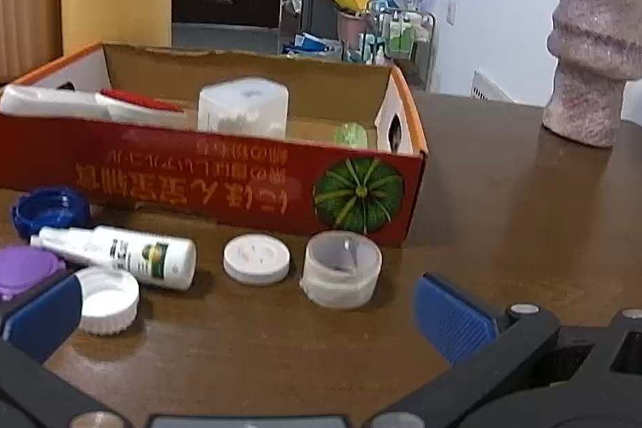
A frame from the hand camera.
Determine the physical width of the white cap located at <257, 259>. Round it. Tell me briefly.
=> Best guess: 4 centimetres.
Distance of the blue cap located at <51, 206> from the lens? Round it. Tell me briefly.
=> About 34 centimetres from the camera.
